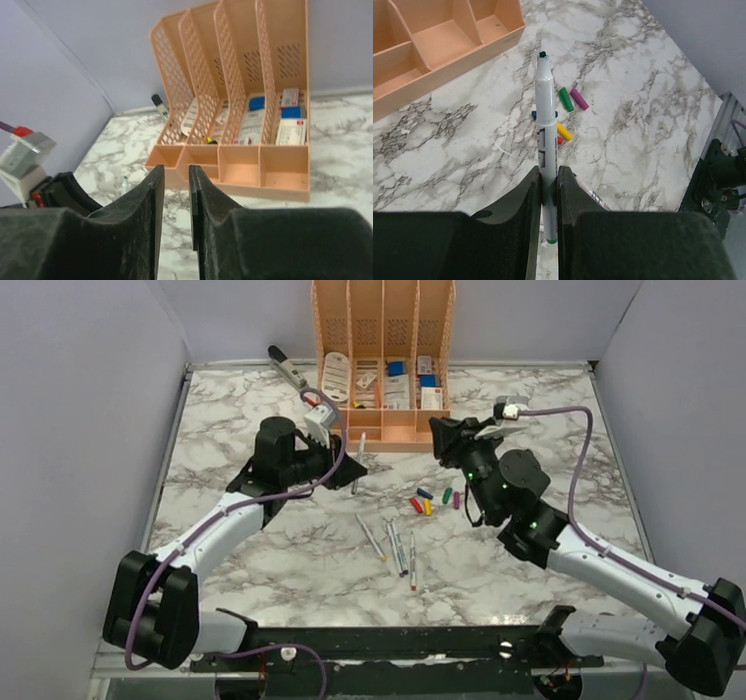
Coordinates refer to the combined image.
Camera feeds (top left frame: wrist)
<question>Does reaching the perforated peach organizer @ (233, 157) mean moving the hand left or right?</question>
<answer>right</answer>
<question>How far must the jaws travel forward to reach the level of the perforated peach organizer @ (233, 157)? I need it in inches.</question>
<answer>approximately 7.7 in</answer>
